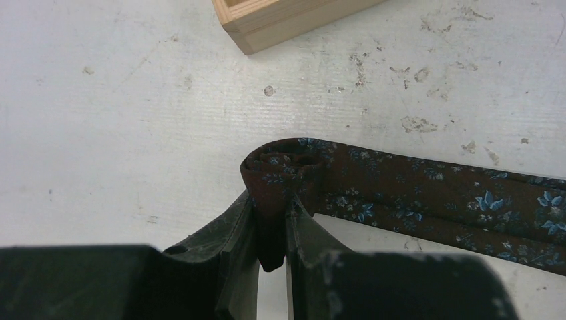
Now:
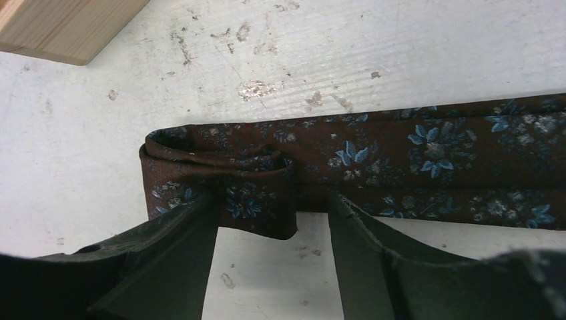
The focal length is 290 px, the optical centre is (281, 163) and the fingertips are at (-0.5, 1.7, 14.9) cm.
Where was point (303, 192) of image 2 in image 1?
[434, 224]
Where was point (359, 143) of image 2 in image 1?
[496, 195]
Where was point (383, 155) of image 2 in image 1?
[515, 208]
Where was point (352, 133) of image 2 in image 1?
[492, 185]
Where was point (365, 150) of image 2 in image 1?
[500, 201]
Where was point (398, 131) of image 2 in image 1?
[529, 192]
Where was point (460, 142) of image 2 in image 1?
out of view
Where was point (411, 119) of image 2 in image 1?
[541, 186]
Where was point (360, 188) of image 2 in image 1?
[485, 231]
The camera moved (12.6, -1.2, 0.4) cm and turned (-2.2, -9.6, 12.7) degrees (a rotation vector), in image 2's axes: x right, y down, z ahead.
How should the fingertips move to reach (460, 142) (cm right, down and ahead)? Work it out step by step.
Match in image 1: out of view, so can't triangulate
Depth by eye ≈ 13.0 cm
Right of the camera = (x − centre x) × depth / focal length = (460 − 281) × 13.0 / 290 = 8.0 cm
Down from the camera = (y − centre y) × depth / focal length = (142 − 163) × 13.0 / 290 = -0.9 cm
Offset = (right, down, depth) − fingertips = (8.0, -0.9, 13.0) − (-0.5, 1.7, 14.9) = (8.5, -2.6, -1.9) cm
If I closed now, would that point be between the fingertips? no
